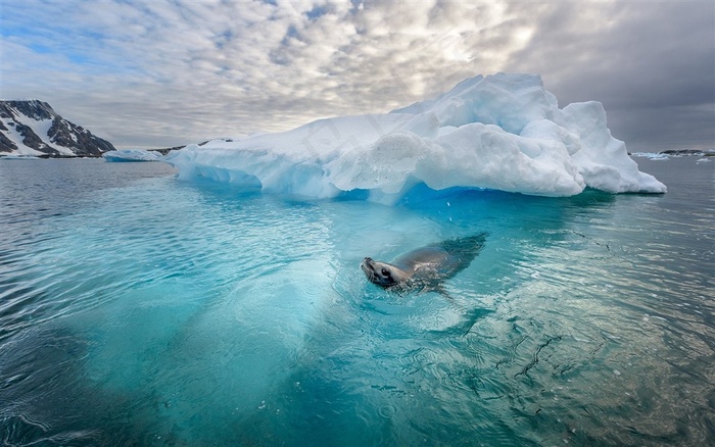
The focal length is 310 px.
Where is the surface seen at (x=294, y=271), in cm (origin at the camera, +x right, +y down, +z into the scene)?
(-114, 88, 564)

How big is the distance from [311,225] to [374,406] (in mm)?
7181

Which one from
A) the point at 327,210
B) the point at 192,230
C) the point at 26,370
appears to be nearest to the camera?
the point at 26,370

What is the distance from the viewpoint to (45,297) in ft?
15.6

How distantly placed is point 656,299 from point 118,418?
20.9 feet

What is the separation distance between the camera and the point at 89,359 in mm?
3336

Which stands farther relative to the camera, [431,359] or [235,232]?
[235,232]

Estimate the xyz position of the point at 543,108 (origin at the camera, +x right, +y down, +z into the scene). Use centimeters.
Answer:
(823, -507, 1377)

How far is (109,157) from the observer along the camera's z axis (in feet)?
202

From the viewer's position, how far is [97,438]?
7.89 feet

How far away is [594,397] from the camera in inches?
104

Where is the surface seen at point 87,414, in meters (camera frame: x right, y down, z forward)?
(-2.28, 1.62, 2.63)

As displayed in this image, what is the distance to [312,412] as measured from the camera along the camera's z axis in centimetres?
263

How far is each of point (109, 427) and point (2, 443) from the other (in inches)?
27.6

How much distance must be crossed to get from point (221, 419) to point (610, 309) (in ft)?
15.4

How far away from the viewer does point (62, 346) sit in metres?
3.55

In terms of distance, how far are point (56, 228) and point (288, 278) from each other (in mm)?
8712

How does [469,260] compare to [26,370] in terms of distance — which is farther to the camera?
[469,260]

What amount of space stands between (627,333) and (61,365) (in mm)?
6152

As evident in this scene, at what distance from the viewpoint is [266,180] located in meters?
15.2

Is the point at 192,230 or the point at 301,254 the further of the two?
the point at 192,230

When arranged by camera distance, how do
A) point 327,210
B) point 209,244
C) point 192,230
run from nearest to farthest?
point 209,244
point 192,230
point 327,210

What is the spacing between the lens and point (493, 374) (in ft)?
9.71
